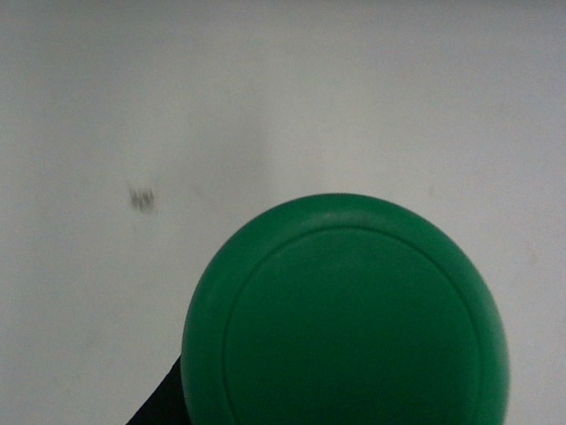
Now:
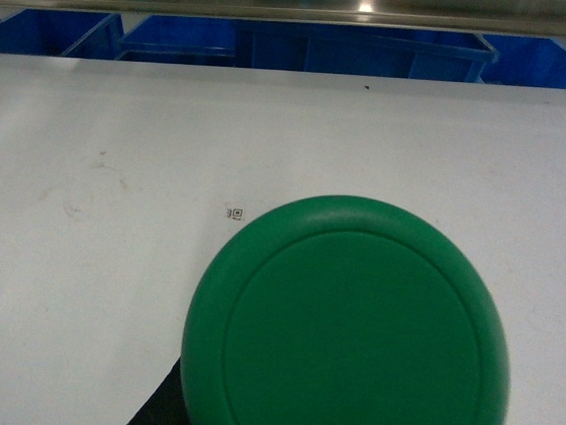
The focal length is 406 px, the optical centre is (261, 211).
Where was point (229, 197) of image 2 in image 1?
[135, 174]
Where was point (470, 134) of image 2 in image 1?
[470, 52]
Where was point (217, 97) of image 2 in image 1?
[117, 16]
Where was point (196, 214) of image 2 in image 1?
[85, 204]
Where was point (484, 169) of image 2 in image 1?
[491, 104]
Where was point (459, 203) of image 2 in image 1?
[460, 158]
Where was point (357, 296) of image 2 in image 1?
on the gripper
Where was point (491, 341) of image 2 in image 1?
on the gripper
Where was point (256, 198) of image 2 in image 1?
[173, 173]
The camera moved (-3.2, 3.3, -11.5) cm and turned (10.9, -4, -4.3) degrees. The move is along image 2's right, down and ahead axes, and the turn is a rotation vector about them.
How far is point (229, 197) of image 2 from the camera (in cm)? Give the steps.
In image 1: (135, 174)
Lens distortion: small
Corrected for the turn = (135, 174) rotated by (-10.9, 4, 4.3) degrees = (166, 243)
Parallax in x = 166 - 229 = -63 px
Pixels from centre = 166 - 261 = -95 px
Depth = (focal length · move right - pixels from centre · move ahead) / parallax = (406 · (-3.2) - (-95) · (-11.5)) / (-63) = (-1299.2 - 1092.5) / (-63) = -2391.7 / (-63) = 38.0 cm
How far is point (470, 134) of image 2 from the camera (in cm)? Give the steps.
In image 1: (470, 52)
Lens distortion: small
Corrected for the turn = (470, 52) rotated by (-10.9, 4, 4.3) degrees = (504, 148)
Parallax in x = 504 - 470 = 34 px
Pixels from centre = 504 - 261 = 243 px
Depth = (focal length · move right - pixels from centre · move ahead) / parallax = (406 · (-3.2) - 243 · (-11.5)) / 34 = (-1299.2 - (-2794.5)) / 34 = 1495.3 / 34 = 44.0 cm
